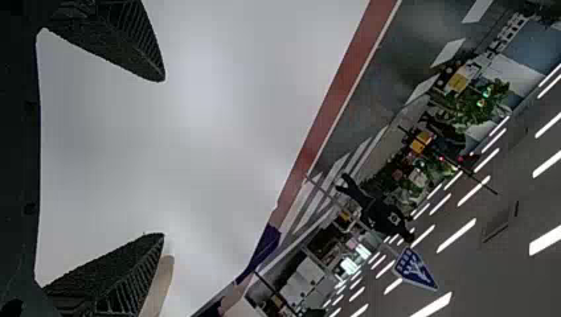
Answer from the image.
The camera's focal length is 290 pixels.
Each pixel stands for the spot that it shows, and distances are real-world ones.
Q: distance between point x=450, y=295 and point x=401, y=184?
4.53 metres.
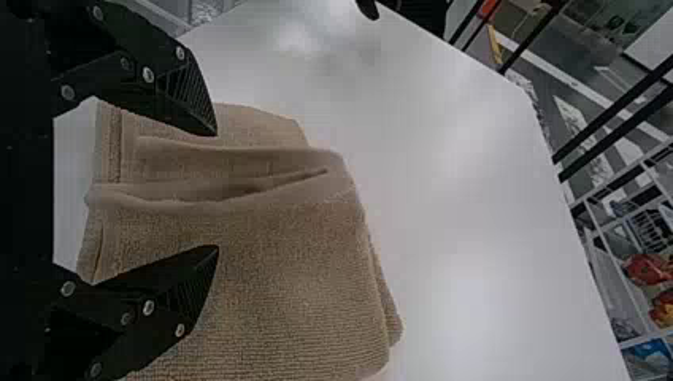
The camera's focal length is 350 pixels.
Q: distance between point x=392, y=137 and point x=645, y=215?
2.06 metres.
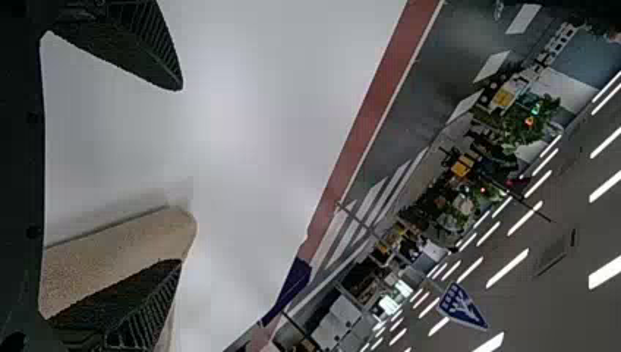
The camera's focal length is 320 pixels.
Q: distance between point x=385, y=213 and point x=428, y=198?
2.44 metres.
